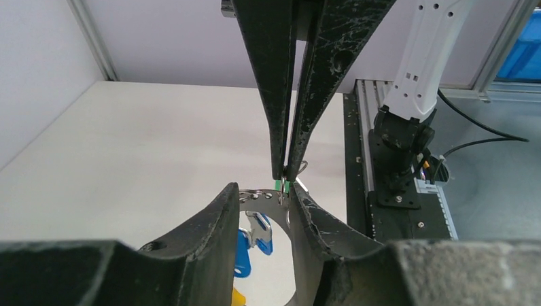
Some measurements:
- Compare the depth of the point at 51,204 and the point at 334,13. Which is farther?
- the point at 51,204
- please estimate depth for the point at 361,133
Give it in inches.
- 25.5 inches
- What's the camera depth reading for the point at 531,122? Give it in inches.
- 25.5 inches
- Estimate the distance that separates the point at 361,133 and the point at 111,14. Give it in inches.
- 27.6 inches
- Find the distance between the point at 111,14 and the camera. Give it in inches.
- 29.9 inches
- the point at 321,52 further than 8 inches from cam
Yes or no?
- no
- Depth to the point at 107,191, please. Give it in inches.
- 21.6 inches
